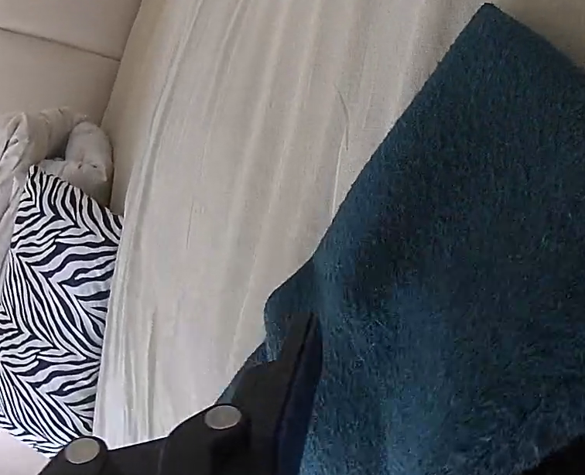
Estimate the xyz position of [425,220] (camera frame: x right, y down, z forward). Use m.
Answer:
(0.034, -0.004, 0.119)

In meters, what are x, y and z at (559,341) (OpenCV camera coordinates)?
(0.046, 0.019, 0.074)

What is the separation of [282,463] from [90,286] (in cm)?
76.0

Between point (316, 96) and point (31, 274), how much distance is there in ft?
2.56

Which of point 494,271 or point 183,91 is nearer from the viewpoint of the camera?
point 494,271

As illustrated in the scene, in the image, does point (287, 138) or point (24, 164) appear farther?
point (24, 164)

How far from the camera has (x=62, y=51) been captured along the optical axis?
1.53m

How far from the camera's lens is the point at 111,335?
0.61 meters

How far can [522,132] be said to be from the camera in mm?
98

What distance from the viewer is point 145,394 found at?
37.3 centimetres

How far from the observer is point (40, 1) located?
4.844 feet

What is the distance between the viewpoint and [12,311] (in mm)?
815

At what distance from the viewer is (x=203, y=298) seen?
28.0 centimetres

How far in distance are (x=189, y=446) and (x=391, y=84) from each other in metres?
0.14

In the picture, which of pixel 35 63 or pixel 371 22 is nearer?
pixel 371 22

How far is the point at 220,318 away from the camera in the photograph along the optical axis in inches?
9.84

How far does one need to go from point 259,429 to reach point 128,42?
5.825 feet
